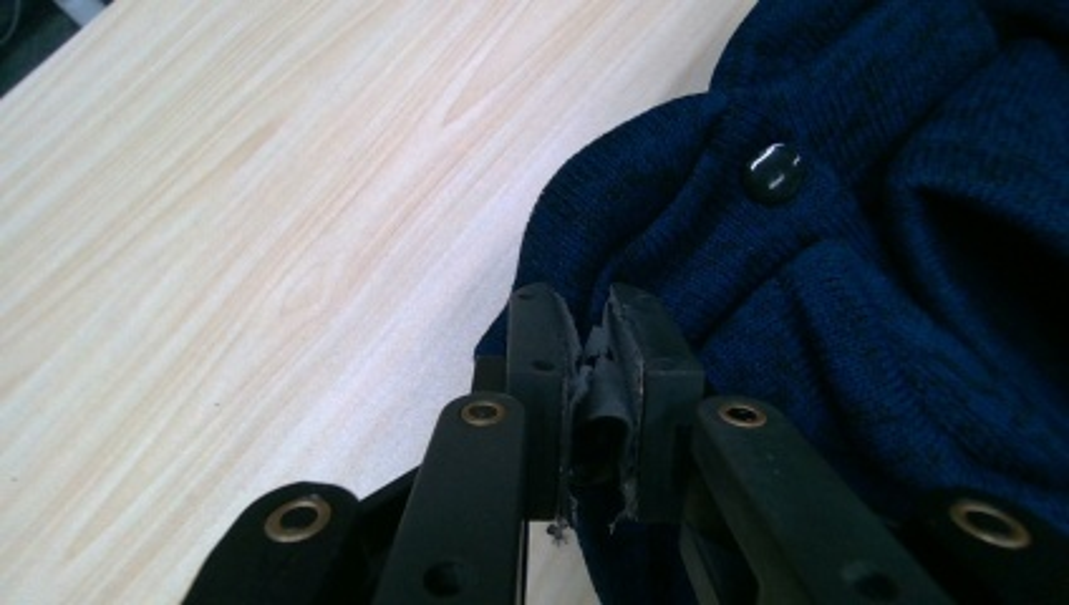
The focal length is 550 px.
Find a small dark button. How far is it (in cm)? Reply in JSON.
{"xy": [772, 172], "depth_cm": 9.6}
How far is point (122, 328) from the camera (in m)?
0.187
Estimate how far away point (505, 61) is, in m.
0.203
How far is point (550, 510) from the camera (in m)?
0.080
